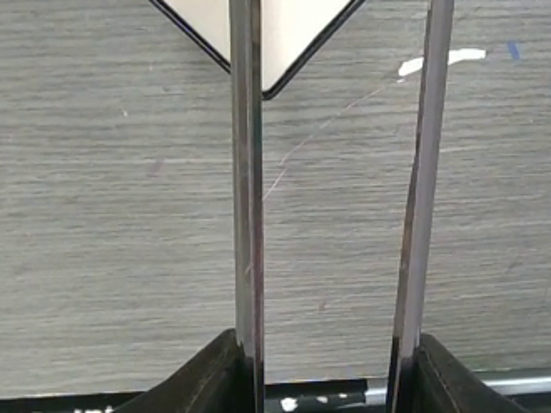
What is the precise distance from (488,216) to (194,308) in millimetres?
130

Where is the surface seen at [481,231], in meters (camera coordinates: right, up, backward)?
(0.086, -0.010, -0.268)

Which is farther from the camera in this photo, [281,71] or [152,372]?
[152,372]

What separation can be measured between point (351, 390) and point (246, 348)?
0.626 feet

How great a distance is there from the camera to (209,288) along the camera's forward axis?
0.277 meters

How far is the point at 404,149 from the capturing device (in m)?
0.250

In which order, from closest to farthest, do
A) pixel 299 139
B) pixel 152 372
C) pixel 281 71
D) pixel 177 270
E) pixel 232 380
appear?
pixel 232 380 < pixel 281 71 < pixel 299 139 < pixel 177 270 < pixel 152 372

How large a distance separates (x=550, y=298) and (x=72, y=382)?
0.220 meters

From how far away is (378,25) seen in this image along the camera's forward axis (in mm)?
228

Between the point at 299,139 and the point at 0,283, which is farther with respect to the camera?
the point at 0,283

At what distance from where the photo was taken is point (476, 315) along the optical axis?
289 millimetres

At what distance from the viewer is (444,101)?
0.238 metres

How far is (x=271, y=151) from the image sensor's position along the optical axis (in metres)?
0.249

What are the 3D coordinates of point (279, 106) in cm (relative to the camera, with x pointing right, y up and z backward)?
(0.2, 3.6, -24.1)

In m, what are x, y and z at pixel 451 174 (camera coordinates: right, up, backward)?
(0.070, 0.012, -0.256)

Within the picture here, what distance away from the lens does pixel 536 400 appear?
1.021 ft

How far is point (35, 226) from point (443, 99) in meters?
0.161

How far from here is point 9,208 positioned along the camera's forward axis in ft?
0.844

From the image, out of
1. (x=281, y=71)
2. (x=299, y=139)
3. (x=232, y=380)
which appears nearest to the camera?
(x=232, y=380)

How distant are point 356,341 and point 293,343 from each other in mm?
29

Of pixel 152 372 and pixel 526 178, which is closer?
pixel 526 178

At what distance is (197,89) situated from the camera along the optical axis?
23.7 cm

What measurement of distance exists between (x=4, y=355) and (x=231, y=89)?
6.23 inches
